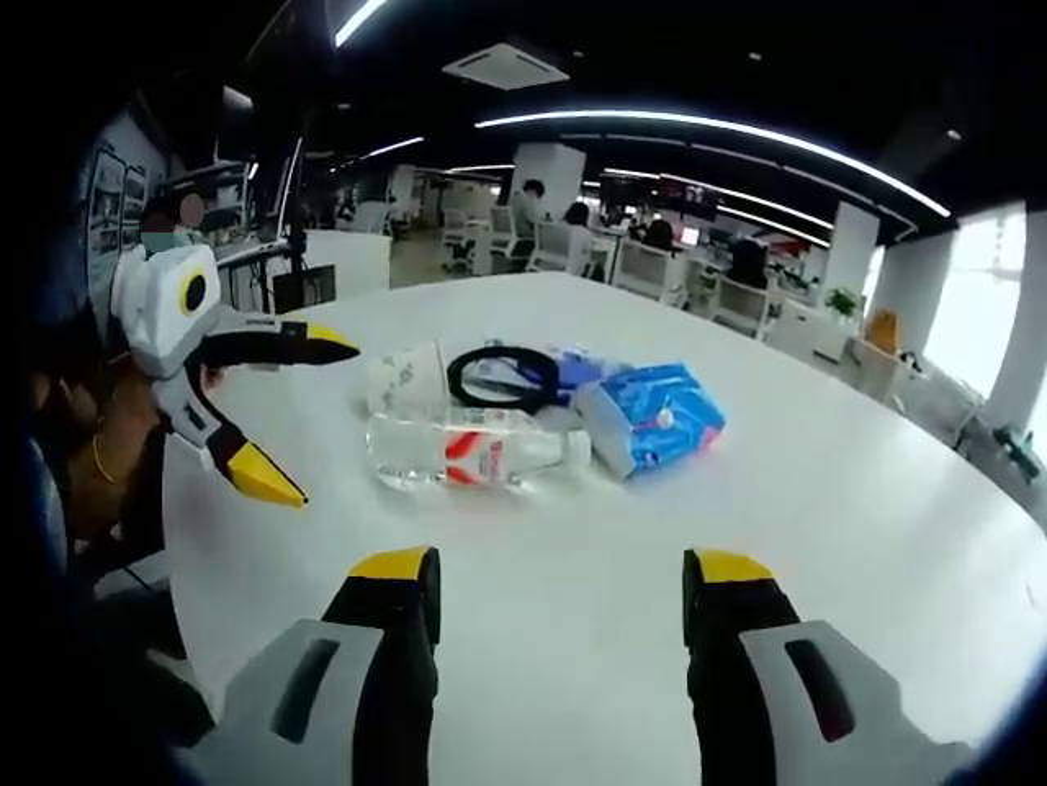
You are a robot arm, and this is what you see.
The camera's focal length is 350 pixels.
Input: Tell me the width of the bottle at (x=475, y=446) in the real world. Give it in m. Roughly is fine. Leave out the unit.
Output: 0.06
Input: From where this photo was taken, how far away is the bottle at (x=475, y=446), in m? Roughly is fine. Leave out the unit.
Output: 0.26
